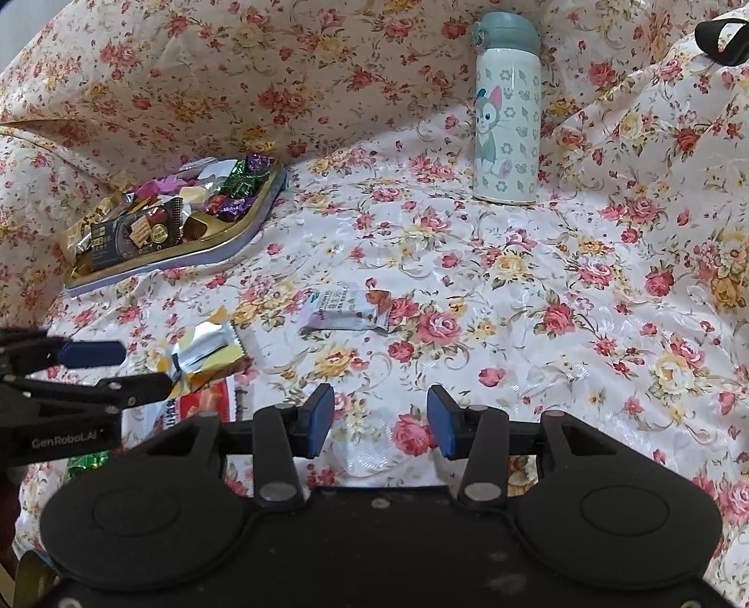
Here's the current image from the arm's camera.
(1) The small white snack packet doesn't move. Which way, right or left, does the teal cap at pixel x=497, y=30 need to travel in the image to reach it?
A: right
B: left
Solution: B
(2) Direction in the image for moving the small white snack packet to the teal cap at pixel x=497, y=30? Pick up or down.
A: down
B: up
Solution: B
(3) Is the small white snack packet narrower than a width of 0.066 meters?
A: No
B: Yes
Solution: B
